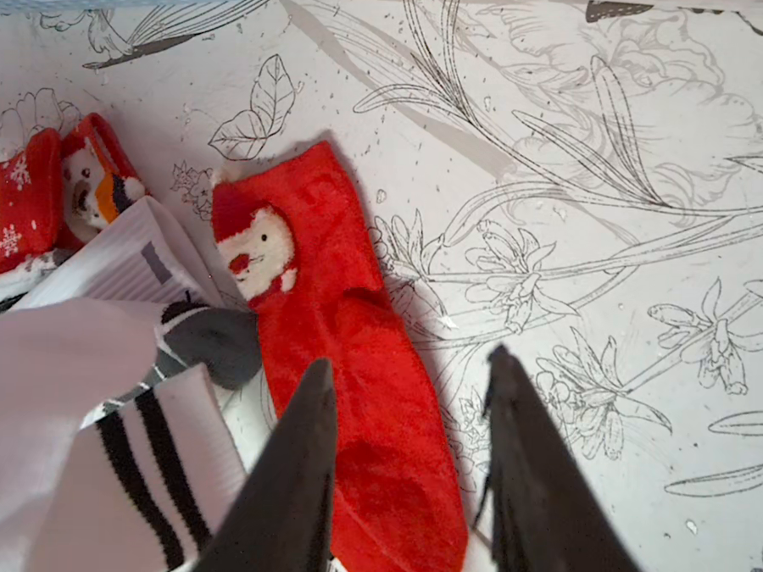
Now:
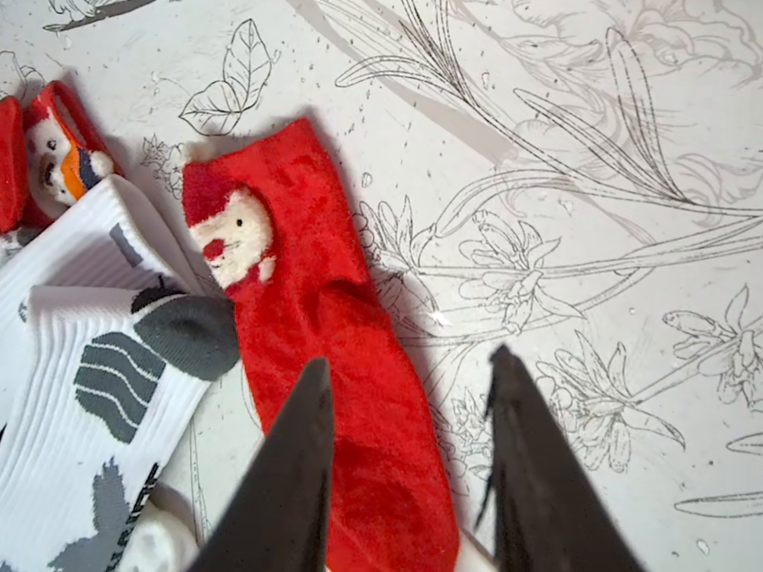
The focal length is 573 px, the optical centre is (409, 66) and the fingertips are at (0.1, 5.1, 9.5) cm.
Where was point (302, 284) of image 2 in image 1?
[321, 293]
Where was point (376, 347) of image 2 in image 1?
[390, 350]
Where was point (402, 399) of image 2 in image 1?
[413, 398]
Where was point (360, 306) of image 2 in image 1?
[376, 311]
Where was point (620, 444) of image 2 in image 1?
[613, 432]
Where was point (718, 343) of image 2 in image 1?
[697, 332]
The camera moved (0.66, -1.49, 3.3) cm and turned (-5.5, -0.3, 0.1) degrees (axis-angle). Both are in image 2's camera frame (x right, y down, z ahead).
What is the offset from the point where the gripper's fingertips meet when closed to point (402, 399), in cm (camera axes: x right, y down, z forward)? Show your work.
Same point in image 1: (413, 398)
Lens distortion: small
Corrected for the turn = (413, 398) rotated by (5.5, 0.3, -0.1) degrees = (416, 328)
Shift in y = 328 - 399 = -71 px
Pixels from centre = 328 - 66 = 262 px
Depth = (focal length * move down - pixels from centre * move ahead) / shift = (573 * (-1.49) - 262 * 3.3) / (-71) = (-853.77 - 864.6) / (-71) = -1718.37 / (-71) = 24.2 cm
Right of the camera ~ -0.3 cm
Down from the camera ~ 13.1 cm
From the fingertips = (right, down, depth) - fingertips = (-0.3, 13.1, 24.2) - (0.1, 5.1, 9.5) = (-0.4, 8.0, 14.7) cm
Is that point where the fingertips would close? no
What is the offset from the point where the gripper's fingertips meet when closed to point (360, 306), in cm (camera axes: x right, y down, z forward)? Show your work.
Same point in image 1: (376, 311)
Lens distortion: small
Corrected for the turn = (376, 311) rotated by (5.5, 0.3, -0.1) degrees = (380, 248)
Shift in y = 248 - 306 = -58 px
Pixels from centre = 248 - 66 = 182 px
Depth = (focal length * move down - pixels from centre * move ahead) / shift = (573 * (-1.49) - 182 * 3.3) / (-58) = (-853.77 - 600.6) / (-58) = -1454.37 / (-58) = 25.1 cm
Right of the camera ~ -2.1 cm
Down from the camera ~ 9.8 cm
From the fingertips = (right, down, depth) - fingertips = (-2.1, 9.8, 25.1) - (0.1, 5.1, 9.5) = (-2.2, 4.7, 15.6) cm
Is that point where the fingertips would close? no
